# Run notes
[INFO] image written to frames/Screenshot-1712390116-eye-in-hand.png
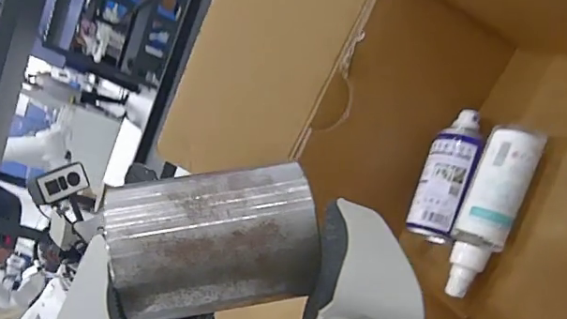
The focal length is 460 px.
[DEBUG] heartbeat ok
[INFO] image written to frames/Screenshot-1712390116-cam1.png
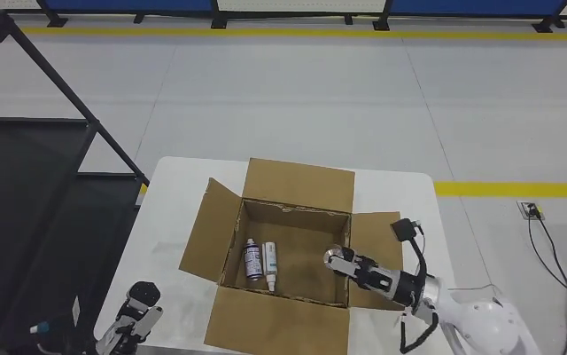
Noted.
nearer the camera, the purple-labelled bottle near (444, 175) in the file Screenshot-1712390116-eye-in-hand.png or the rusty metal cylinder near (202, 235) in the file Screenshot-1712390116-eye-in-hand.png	The rusty metal cylinder
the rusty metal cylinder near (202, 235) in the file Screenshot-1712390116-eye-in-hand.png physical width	35 mm
